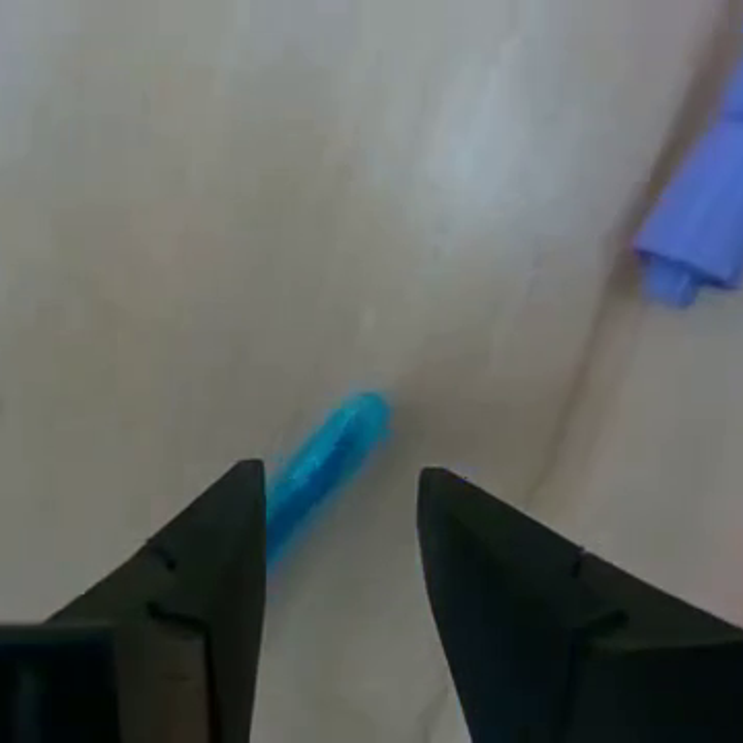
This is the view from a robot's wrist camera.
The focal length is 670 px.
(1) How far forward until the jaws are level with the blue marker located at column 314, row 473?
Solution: Counting only the direction the gripper points, the blue marker located at column 314, row 473 is ahead of the jaw tips by 1.5 cm.
